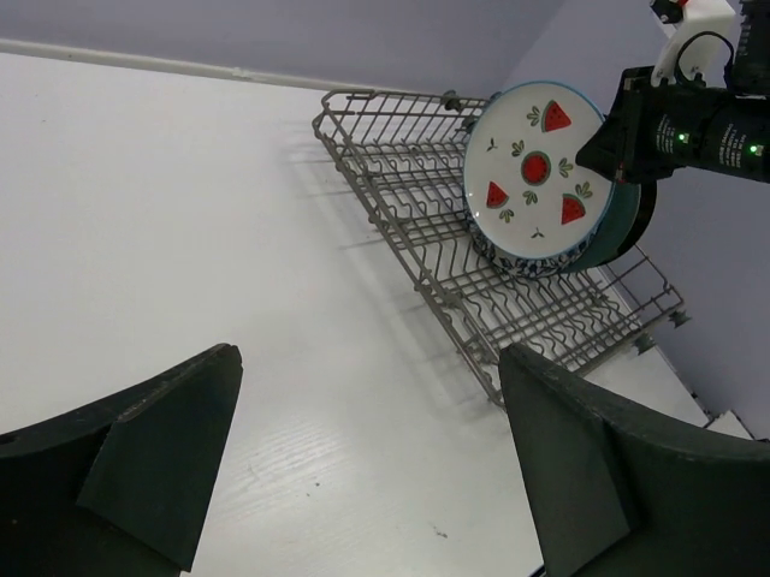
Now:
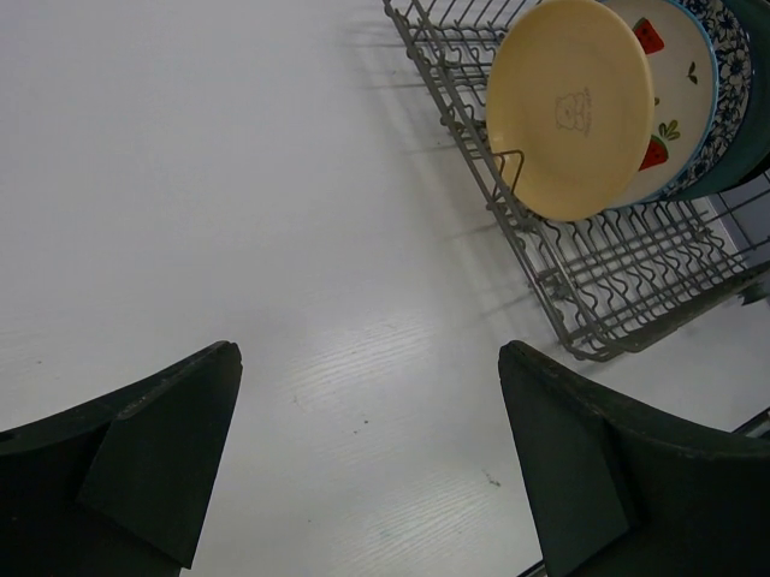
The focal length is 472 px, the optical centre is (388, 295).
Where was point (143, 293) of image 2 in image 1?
[108, 384]
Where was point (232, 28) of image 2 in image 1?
[184, 153]
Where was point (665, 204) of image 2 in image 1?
[567, 277]
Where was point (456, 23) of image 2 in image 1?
[375, 141]
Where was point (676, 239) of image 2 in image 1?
[580, 306]
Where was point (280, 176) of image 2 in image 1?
[232, 273]
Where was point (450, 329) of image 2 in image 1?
[393, 398]
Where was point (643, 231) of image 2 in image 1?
[550, 300]
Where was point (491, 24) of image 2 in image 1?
[404, 140]
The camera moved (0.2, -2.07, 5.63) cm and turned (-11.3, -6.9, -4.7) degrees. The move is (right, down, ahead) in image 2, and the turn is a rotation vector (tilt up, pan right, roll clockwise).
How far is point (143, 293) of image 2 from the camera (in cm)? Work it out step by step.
Same point in image 1: (108, 384)
Lens distortion: small
Corrected for the turn = (108, 384) rotated by (11.3, 6.9, 4.7) degrees = (181, 268)
Parallax in x = 181 - 143 = 38 px
Pixels from centre = 181 - 388 = -207 px
Depth = (focal length · move right - pixels from centre · move ahead) / parallax = (472 · 0.2 - (-207) · 5.63) / 38 = (94.4 - (-1165.41)) / 38 = 1259.81 / 38 = 33.2 cm
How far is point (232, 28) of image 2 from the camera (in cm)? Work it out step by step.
Same point in image 1: (184, 153)
Lens distortion: small
Corrected for the turn = (184, 153) rotated by (11.3, 6.9, 4.7) degrees = (251, 37)
Parallax in x = 251 - 232 = 19 px
Pixels from centre = 251 - 388 = -137 px
Depth = (focal length · move right - pixels from centre · move ahead) / parallax = (472 · 0.2 - (-137) · 5.63) / 19 = (94.4 - (-771.31)) / 19 = 865.71 / 19 = 45.6 cm
